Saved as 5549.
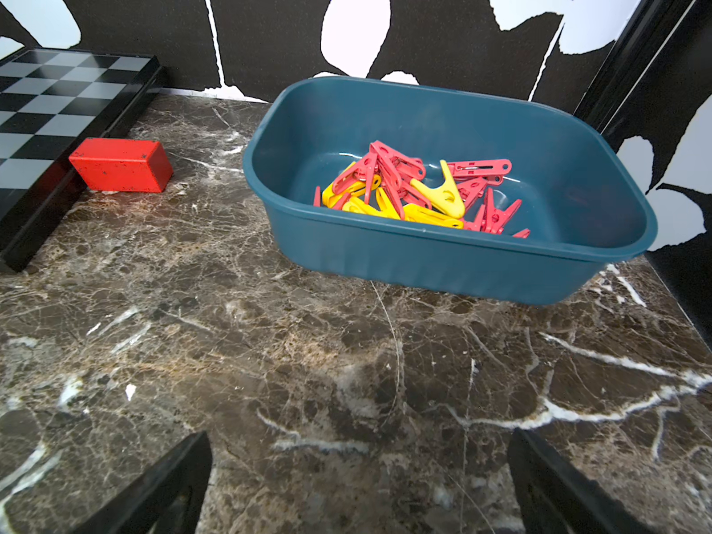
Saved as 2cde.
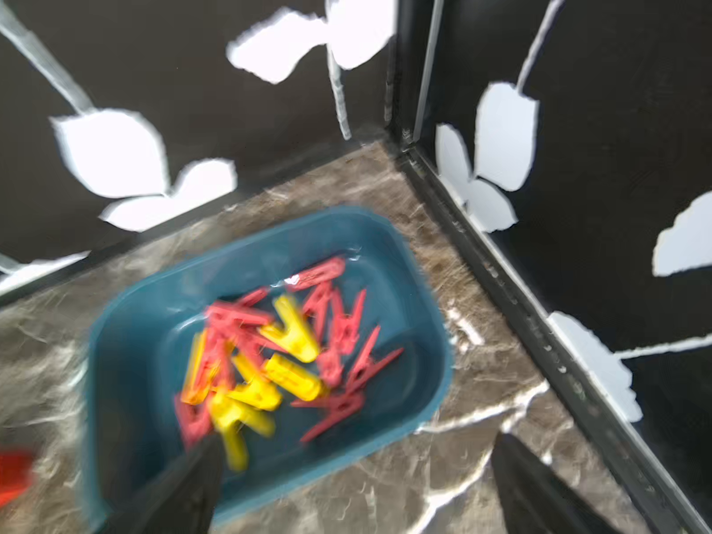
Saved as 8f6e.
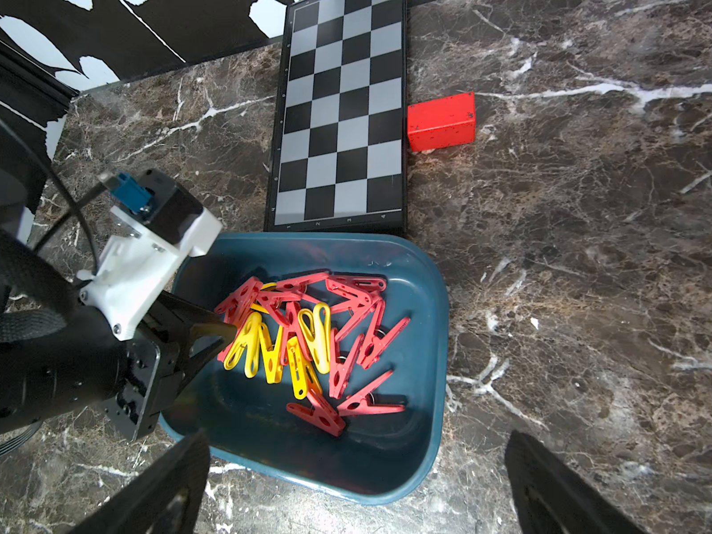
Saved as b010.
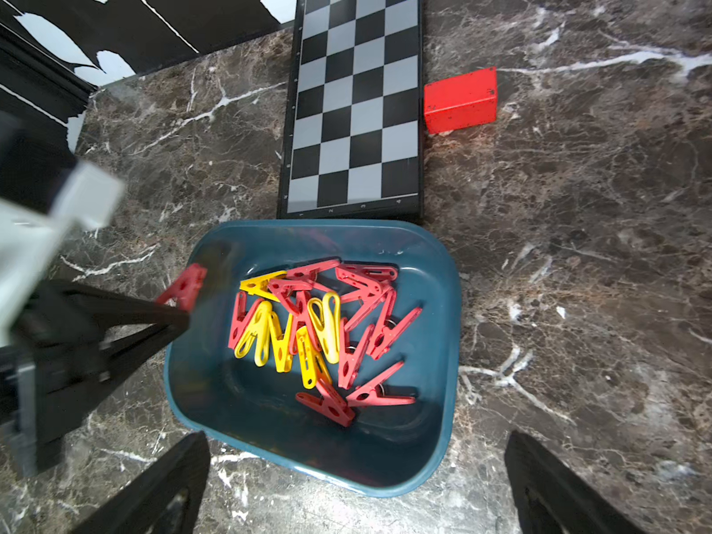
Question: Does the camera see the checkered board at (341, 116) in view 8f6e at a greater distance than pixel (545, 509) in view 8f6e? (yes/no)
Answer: yes

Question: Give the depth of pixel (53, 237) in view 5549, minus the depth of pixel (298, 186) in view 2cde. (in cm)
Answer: -12.5 cm

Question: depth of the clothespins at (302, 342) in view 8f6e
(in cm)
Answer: 28.0 cm

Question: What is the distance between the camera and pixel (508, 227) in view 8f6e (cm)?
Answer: 25.8 cm

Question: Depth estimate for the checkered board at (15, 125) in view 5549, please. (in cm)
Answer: 24.5 cm

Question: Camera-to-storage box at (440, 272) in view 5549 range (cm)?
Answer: 19.2 cm

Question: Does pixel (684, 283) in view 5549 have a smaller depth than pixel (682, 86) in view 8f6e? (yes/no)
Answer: no

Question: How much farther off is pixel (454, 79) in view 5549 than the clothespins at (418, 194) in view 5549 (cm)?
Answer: 11.9 cm

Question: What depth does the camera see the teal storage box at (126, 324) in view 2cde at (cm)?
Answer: 23.7 cm

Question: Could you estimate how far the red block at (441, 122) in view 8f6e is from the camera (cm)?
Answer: 26.9 cm

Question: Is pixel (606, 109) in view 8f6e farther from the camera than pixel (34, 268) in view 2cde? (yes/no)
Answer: no

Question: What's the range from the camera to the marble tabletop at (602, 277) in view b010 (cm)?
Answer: 21.5 cm

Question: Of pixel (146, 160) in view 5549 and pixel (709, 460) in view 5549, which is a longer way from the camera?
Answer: pixel (146, 160) in view 5549

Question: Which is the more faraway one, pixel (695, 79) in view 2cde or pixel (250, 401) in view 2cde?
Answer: pixel (250, 401) in view 2cde

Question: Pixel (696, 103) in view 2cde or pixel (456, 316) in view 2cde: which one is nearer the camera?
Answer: pixel (696, 103) in view 2cde

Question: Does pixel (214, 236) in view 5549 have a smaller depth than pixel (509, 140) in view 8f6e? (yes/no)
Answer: yes

